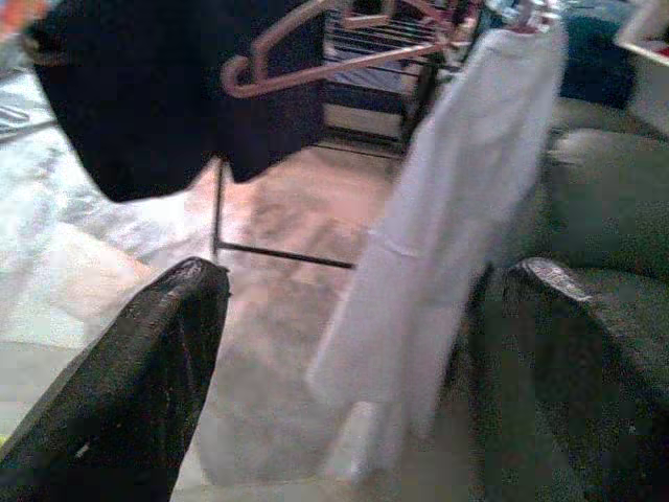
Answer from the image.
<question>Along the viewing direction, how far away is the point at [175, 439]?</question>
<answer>The camera is 7.3 cm from the point at [175, 439].</answer>
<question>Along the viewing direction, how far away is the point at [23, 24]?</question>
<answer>The camera is 32.8 cm from the point at [23, 24].</answer>
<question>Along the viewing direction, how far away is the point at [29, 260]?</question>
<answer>The camera is 103.5 cm from the point at [29, 260].</answer>
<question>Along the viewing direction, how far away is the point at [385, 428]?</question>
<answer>The camera is 71.1 cm from the point at [385, 428].</answer>
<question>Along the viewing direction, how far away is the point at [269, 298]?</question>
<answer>The camera is 106.2 cm from the point at [269, 298].</answer>
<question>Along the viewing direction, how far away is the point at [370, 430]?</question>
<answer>The camera is 69.9 cm from the point at [370, 430].</answer>
